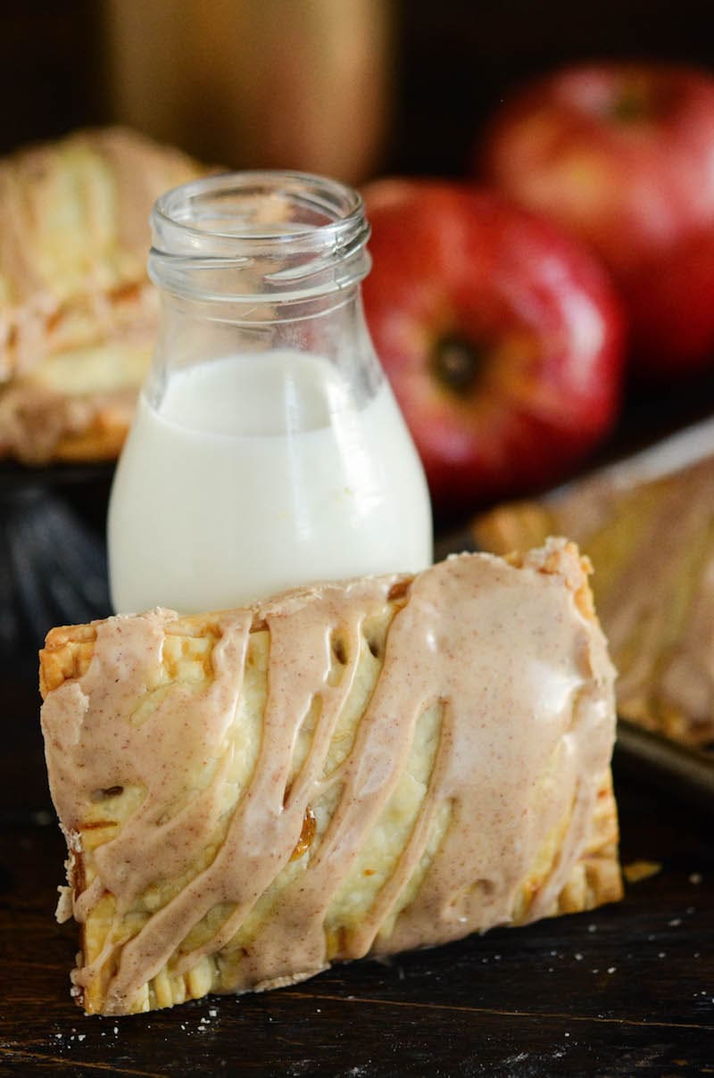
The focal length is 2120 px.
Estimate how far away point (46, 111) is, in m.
0.80
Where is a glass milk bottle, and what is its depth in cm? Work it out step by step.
Location: (260, 405)
Edges: (250, 600), (269, 172)
Apparent size = √((269 − 250)² + (600 − 172)²) = 428 px
Real size ≈ 8.3 cm
Distance from the camera = focal length × real size / apparent size = 2120 × 8.3 / 428 = 41.1 cm
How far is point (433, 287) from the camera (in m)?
0.58
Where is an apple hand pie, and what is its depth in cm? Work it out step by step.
Location: (330, 773)
Edges: (71, 846), (610, 695)
Apparent size = √((610 − 71)² + (846 − 695)²) = 560 px
Real size ≈ 10.5 cm
Distance from the camera = focal length × real size / apparent size = 2120 × 10.5 / 560 = 39.8 cm
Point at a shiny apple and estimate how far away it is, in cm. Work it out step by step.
Location: (490, 337)
Edges: (428, 182), (544, 483)
Apparent size = √((544 − 428)² + (483 − 182)²) = 323 px
Real size ≈ 8.9 cm
Distance from the camera = focal length × real size / apparent size = 2120 × 8.9 / 323 = 58.4 cm
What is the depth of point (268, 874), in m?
0.39
